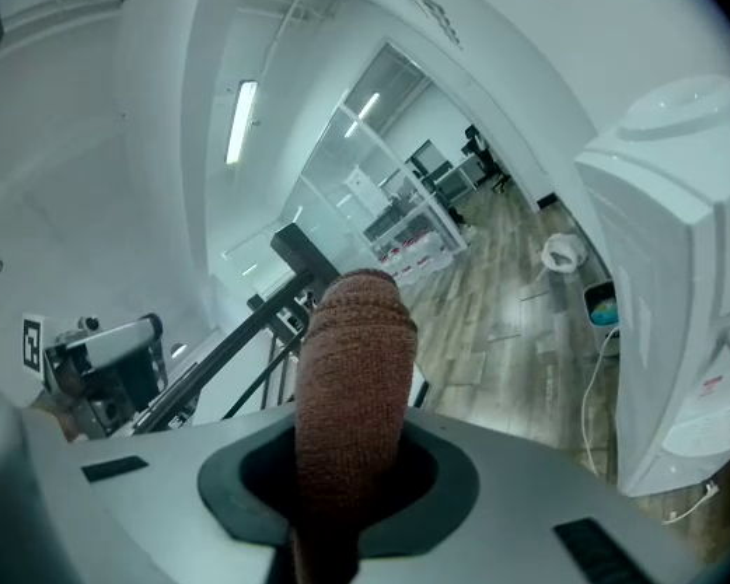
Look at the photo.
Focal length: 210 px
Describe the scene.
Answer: A wide-angle, tilted view shows a white-walled office with a wood-look floor and a glass-partitioned room in the back. A rolled brown cloth stands in front of the camera, with a dark metal frame and another gripper-like device to the left. A white appliance stands on the right.
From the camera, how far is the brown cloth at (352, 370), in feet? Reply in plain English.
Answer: Measured from the camera, the brown cloth at (352, 370) is 0.2ft away.
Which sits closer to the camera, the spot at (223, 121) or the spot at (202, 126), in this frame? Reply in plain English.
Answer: Depth-wise, of the spot at (223, 121) and the spot at (202, 126), the nearer is the spot at (202, 126).
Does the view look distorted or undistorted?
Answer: Distorted
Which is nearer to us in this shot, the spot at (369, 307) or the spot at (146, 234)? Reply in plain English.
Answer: For the spot at (369, 307) versus the spot at (146, 234), closer to the camera is the spot at (369, 307).
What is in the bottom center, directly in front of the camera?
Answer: A rolled or folded brown cloth
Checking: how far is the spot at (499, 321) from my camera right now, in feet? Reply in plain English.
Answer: The spot at (499, 321) has a depth from the camera of 4.1ft.
